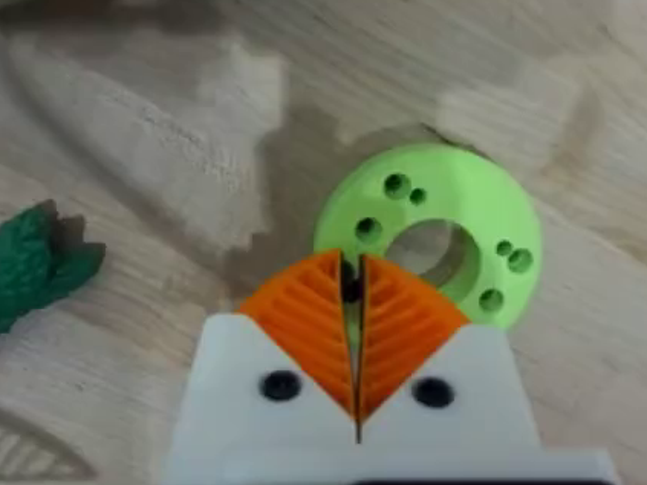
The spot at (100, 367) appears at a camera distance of 9.3 inches.
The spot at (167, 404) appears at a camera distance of 9.6 inches.
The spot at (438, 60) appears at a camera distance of 8.1 inches.
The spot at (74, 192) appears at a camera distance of 8.3 inches.
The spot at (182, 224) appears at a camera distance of 8.6 inches.
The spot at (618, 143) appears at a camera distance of 8.7 inches.
